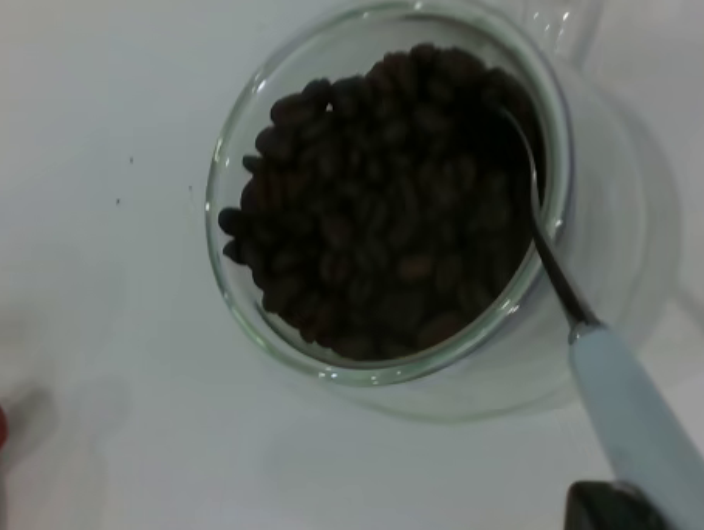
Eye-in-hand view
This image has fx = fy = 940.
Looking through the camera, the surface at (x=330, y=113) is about 227mm away.
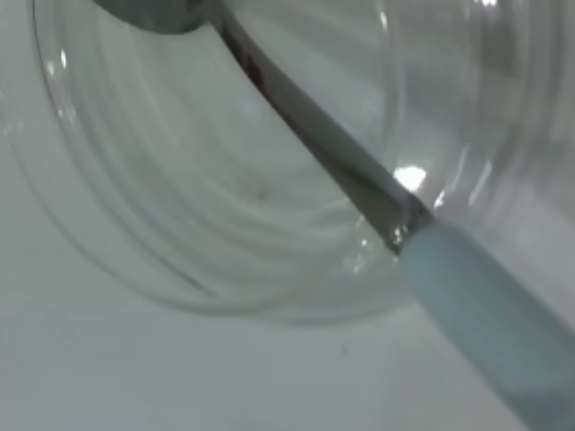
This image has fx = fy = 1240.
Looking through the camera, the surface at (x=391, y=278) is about 187mm away.
